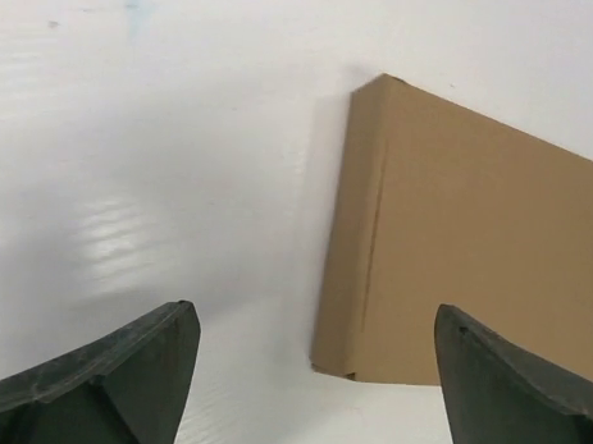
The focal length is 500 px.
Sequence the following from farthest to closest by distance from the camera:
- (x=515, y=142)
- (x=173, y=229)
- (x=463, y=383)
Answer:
1. (x=515, y=142)
2. (x=173, y=229)
3. (x=463, y=383)

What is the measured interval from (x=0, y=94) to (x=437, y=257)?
180 millimetres

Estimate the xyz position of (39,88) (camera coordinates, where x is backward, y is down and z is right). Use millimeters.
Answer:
(-185, -47, -91)

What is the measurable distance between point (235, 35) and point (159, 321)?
14.0 centimetres

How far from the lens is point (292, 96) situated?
0.23 m

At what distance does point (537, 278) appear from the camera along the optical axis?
250 millimetres

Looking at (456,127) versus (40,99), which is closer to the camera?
(40,99)

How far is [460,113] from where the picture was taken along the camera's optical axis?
0.23m

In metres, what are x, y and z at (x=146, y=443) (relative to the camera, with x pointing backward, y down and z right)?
(-0.110, 0.049, -0.033)

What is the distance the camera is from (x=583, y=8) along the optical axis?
0.33 meters

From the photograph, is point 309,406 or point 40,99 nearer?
point 40,99

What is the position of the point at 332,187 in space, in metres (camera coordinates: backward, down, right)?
(-0.236, -0.016, 0.017)

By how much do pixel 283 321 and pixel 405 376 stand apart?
0.06m

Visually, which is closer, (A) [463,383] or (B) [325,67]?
(A) [463,383]

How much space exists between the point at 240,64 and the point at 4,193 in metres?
0.10

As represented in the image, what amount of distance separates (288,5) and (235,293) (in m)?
0.13

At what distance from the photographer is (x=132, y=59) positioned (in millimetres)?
199

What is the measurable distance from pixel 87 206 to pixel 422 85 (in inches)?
6.78

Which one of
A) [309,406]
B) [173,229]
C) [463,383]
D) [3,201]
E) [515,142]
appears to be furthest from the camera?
[515,142]

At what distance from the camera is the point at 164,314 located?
0.13 meters

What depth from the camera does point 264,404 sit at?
0.22 m

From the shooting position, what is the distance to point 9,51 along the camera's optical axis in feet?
0.60

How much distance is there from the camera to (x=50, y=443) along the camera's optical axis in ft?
0.24
